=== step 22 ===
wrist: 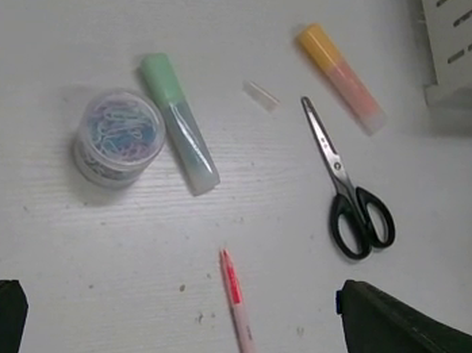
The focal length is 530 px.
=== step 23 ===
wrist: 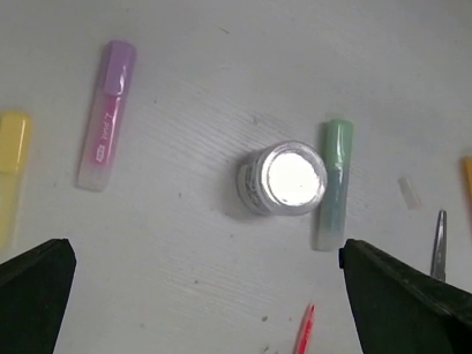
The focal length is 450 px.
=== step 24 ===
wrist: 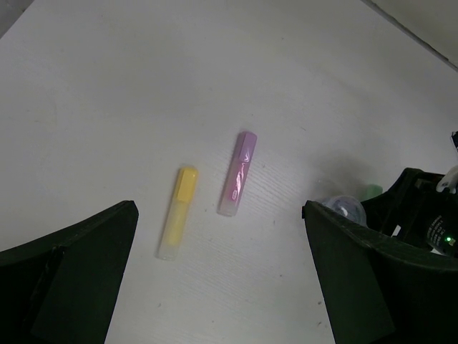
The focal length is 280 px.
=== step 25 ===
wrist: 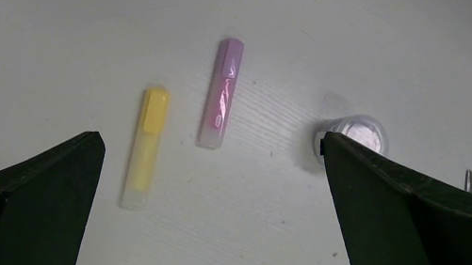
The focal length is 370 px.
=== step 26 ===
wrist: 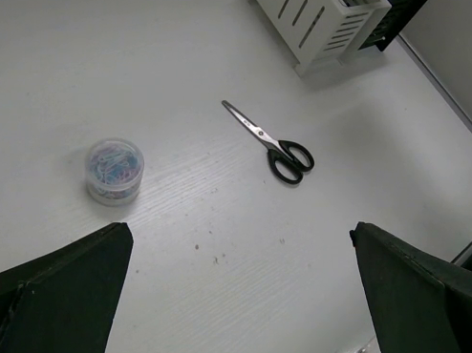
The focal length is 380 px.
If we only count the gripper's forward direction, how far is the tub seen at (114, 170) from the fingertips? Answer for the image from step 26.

About 7.1 inches.

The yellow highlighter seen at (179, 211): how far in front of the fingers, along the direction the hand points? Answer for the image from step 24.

Looks like 4.2 inches.

